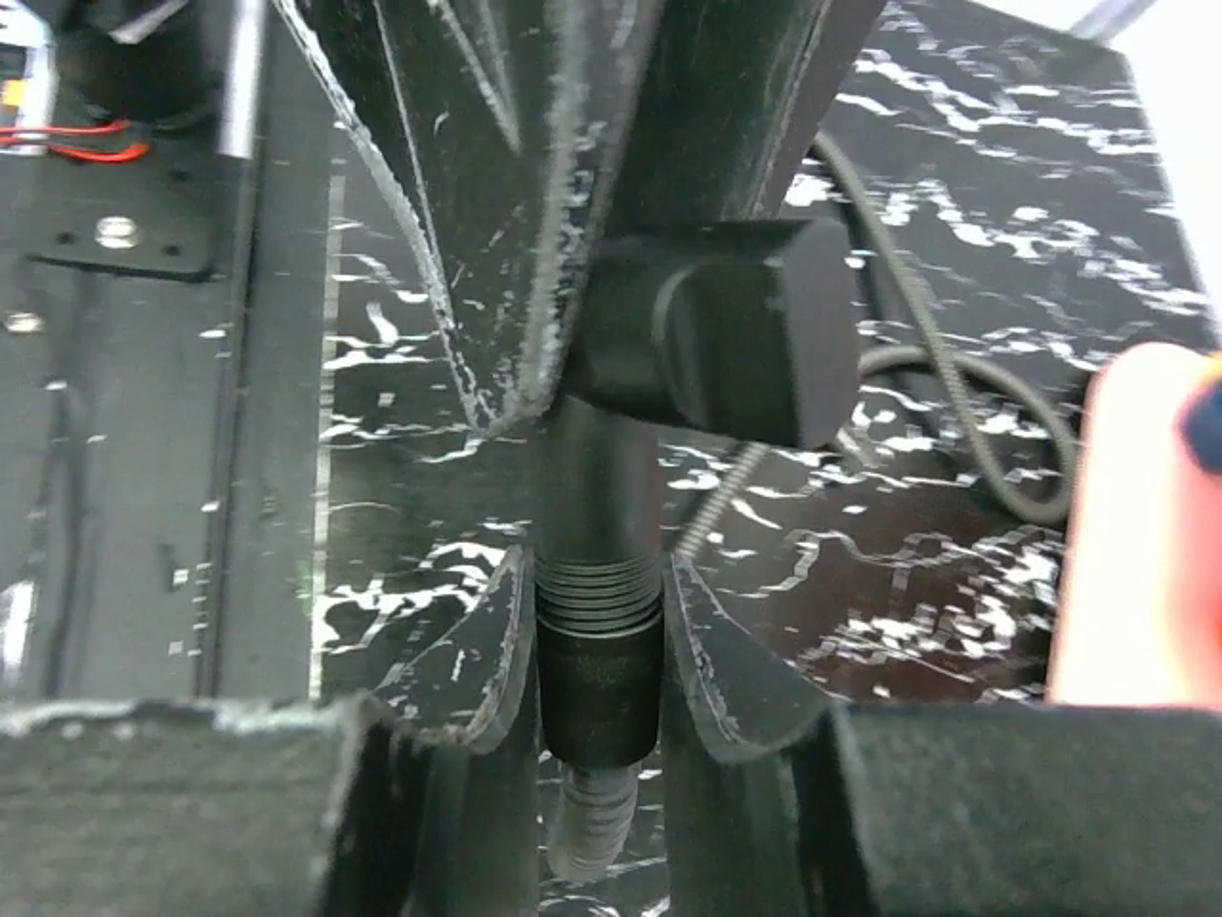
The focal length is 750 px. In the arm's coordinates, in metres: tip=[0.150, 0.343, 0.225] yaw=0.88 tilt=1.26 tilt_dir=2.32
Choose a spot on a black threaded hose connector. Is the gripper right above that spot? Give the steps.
Black threaded hose connector: pixel (598, 661)
Where the gripper would land: (609, 564)
Gap right in the image ≈ -0.013 m
Gap up in the image ≈ -0.022 m
Image right, in the arm's axes = (cos(yaw), sin(yaw)) = (cos(0.88), sin(0.88)) = (0.637, 0.771)
Image up, in the arm's axes = (-sin(yaw), cos(yaw)) = (-0.771, 0.637)
Move = gap right × image right + gap up × image up = -0.013 × (0.637, 0.771) + (-0.022) × (-0.771, 0.637) = (0.009, -0.024) m
Goal = tip + move = (0.150, 0.343) + (0.009, -0.024) = (0.159, 0.319) m
Length of the move = √(0.009² + (-0.024)²) = 0.026 m
Lined up (within 0.02 m)? 0.026 ≥ 0.02, so no
